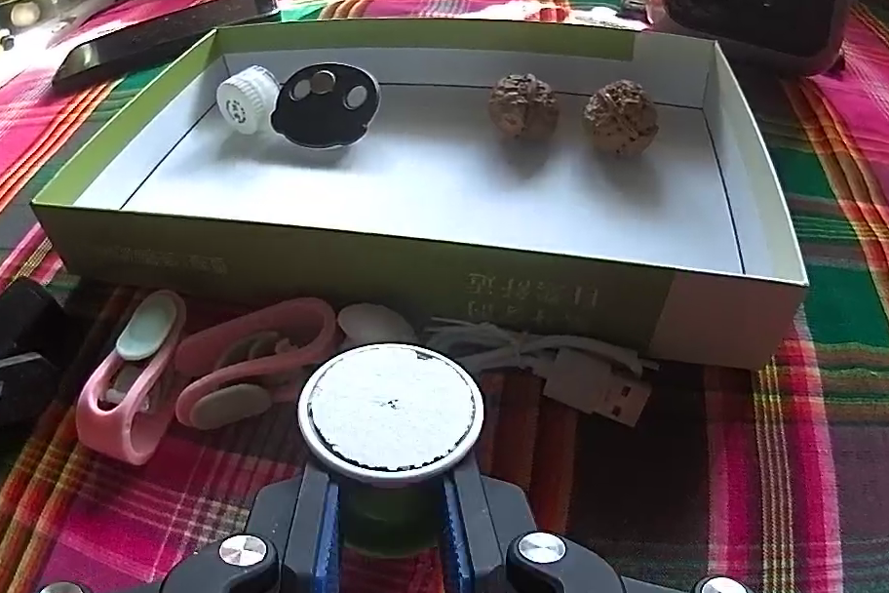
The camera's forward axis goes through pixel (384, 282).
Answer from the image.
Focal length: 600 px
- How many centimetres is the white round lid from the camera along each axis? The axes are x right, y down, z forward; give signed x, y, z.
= (0.1, 2.3, 10.8)
